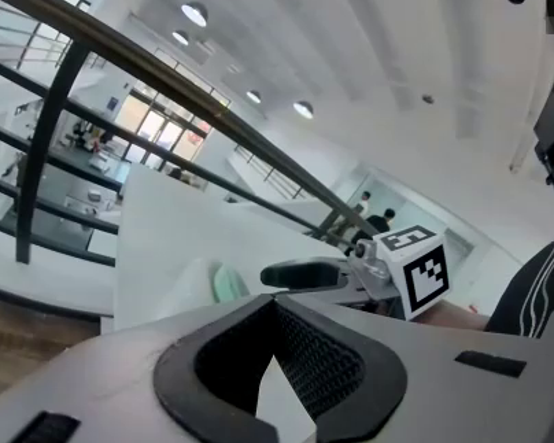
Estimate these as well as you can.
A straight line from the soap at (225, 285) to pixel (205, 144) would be 22 ft long.
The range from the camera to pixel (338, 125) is 16 ft.
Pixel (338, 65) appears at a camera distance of 12 ft.
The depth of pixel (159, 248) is 1 ft.
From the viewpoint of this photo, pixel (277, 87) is 19 ft away.
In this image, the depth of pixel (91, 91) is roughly 12 ft.
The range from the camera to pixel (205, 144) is 20 ft.
